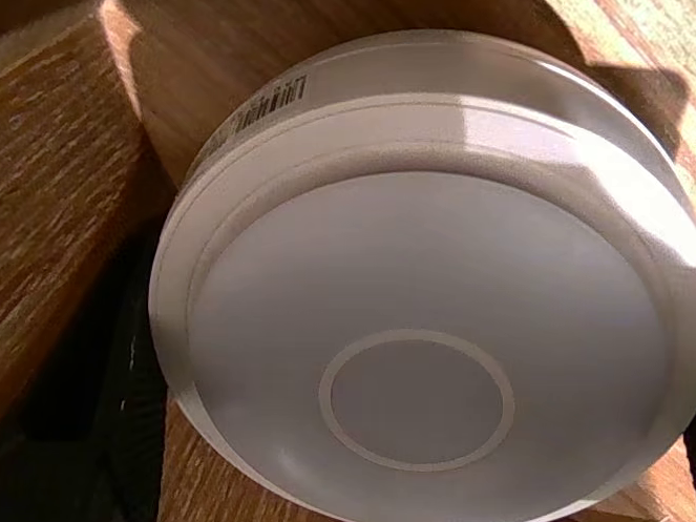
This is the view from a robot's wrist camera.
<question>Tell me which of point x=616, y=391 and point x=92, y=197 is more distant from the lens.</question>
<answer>point x=92, y=197</answer>
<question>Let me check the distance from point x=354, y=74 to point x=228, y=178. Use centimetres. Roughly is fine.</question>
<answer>2</answer>
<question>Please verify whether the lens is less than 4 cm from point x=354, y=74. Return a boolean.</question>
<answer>false</answer>
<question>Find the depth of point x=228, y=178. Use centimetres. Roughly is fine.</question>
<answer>8</answer>
